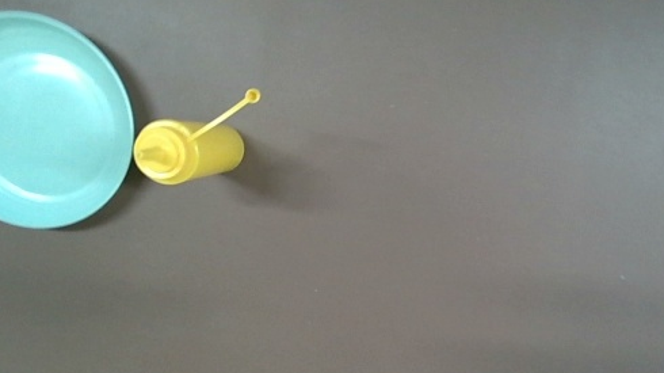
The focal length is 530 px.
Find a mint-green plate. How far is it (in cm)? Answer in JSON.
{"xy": [37, 102], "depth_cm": 50.6}
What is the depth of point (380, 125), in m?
0.518
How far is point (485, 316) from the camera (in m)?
0.561
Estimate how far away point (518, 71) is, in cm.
51.1
